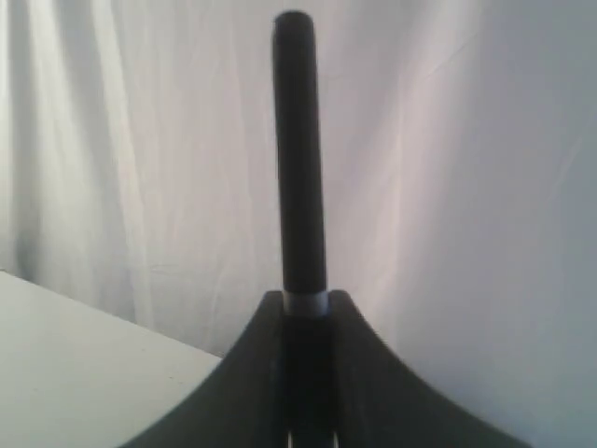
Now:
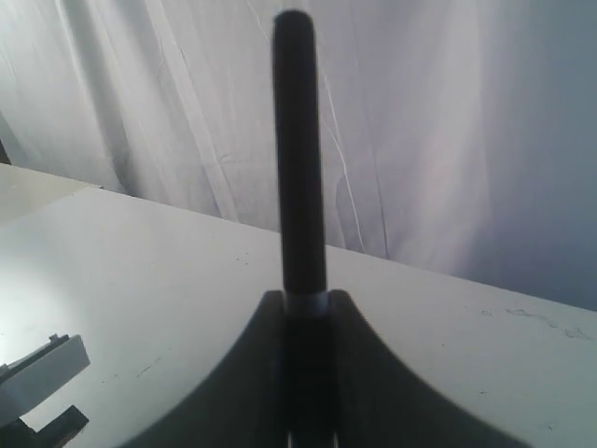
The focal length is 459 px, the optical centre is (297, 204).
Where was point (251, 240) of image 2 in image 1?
[178, 356]
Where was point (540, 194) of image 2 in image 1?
[428, 354]
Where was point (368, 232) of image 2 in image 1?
hidden
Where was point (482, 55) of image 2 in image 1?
[398, 247]
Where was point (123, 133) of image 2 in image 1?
[40, 219]
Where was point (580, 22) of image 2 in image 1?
[465, 245]
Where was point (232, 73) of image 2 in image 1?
[186, 200]
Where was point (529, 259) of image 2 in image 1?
hidden
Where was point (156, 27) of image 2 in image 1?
[117, 142]
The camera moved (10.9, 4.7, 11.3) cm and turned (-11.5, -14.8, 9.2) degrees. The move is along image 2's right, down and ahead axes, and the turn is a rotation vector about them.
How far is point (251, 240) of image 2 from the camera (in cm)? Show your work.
In image 1: (178, 356)
Lens distortion: small
Without the rotation = (178, 356) rotated by (11.5, 14.8, -9.2) degrees = (318, 263)
Disparity in x = 318 - 251 = 67 px
Pixels from centre = 318 - 297 = 21 px
Depth = (focal length × move right - pixels from centre × move ahead) / disparity = (459 × 10.9 - 21 × 11.3) / 67 = (5003.1 - 237.3) / 67 = 4765.8 / 67 = 71.1 cm
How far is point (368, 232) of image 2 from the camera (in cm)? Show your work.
In image 1: hidden, so can't triangulate
Depth ≈ 68.5 cm
